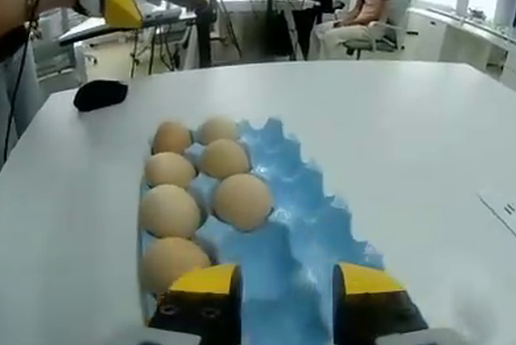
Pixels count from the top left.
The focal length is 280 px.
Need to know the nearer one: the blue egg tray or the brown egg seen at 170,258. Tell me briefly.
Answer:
The brown egg, I think.
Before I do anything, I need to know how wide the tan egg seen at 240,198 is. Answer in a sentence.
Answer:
It measures about 3.8 cm.
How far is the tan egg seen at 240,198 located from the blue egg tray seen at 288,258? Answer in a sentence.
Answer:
The distance is about 4.9 cm.
